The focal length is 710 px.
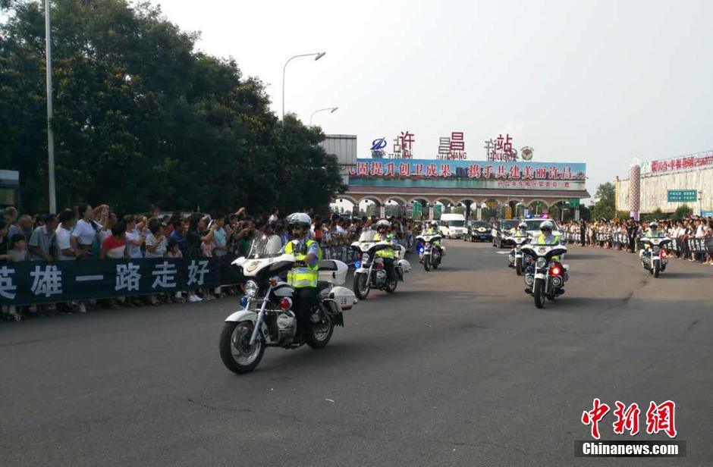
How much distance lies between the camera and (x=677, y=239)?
30.5 metres

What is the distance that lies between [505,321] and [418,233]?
2717 centimetres

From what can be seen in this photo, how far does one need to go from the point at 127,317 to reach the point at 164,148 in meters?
17.5

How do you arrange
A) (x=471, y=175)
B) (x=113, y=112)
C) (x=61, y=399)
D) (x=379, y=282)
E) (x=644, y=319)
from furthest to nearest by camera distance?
(x=471, y=175), (x=113, y=112), (x=379, y=282), (x=644, y=319), (x=61, y=399)

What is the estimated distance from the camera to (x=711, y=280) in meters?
19.5

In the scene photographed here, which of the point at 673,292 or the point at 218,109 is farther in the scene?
the point at 218,109

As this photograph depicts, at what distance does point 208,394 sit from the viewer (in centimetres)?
669

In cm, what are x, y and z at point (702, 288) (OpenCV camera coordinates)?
(846, 134, 1731)

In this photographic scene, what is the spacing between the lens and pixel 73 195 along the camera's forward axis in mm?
26047

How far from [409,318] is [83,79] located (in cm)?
1759

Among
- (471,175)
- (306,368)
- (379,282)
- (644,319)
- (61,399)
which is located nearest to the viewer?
(61,399)

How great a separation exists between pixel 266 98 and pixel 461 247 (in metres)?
14.0

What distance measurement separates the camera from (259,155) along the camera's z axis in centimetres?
3525

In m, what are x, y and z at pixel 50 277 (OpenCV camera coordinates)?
(-5.25, 0.76, 12.16)

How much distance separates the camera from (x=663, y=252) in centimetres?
2200

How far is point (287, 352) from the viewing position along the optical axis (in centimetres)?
889

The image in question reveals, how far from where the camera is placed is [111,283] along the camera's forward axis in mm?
13117

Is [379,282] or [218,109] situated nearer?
[379,282]

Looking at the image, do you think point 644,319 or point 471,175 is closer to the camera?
point 644,319

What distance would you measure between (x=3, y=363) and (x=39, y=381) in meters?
1.27

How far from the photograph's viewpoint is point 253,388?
22.9ft

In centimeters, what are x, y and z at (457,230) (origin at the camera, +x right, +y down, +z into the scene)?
(801, -21, 5606)

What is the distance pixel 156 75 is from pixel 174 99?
1217 mm
